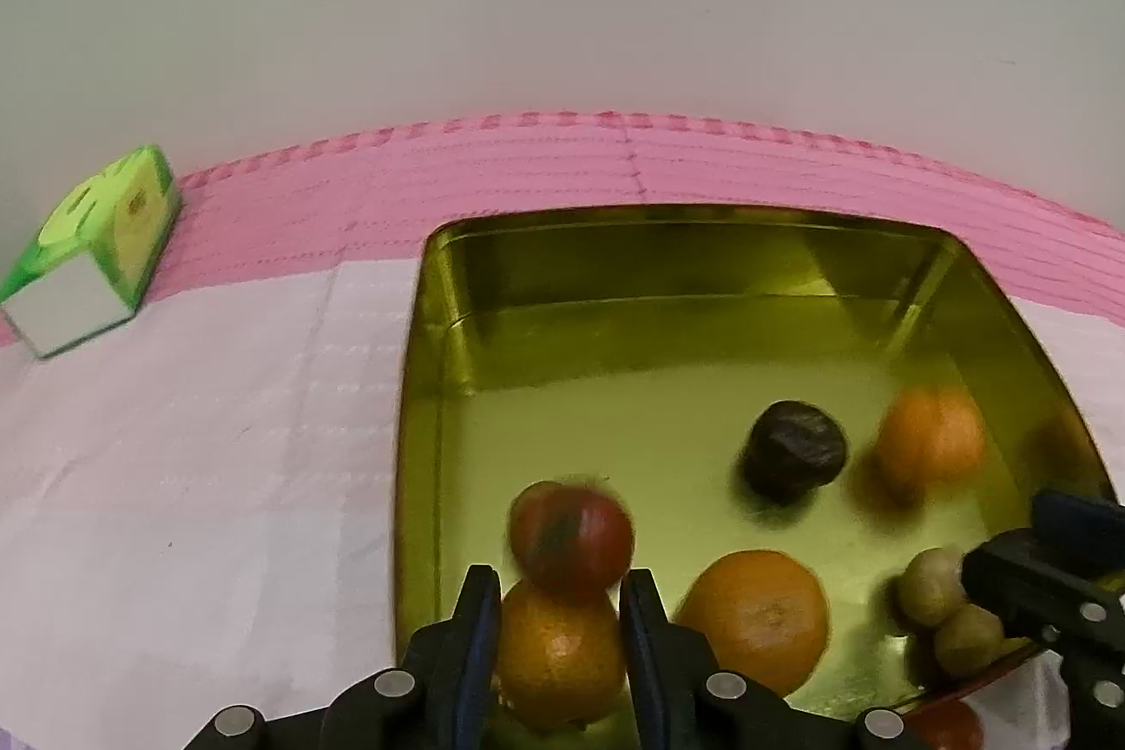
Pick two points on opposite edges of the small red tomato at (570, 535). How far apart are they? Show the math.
Real span ≈ 2.4 cm
Endpoints: (562, 596), (577, 485)
Span in pixels = √((577 - 562)² + (596 - 485)²) = 112 px
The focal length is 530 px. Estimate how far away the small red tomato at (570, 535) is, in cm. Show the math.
Depth = focal length × real span / span in pixels = 530 × 2.4 / 112 = 11.4 cm
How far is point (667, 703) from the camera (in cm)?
7.7
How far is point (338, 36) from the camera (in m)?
0.26
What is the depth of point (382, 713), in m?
0.07
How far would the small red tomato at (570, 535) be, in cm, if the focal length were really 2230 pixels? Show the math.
Depth = focal length × real span / span in pixels = 2230 × 2.4 / 112 = 47.8 cm
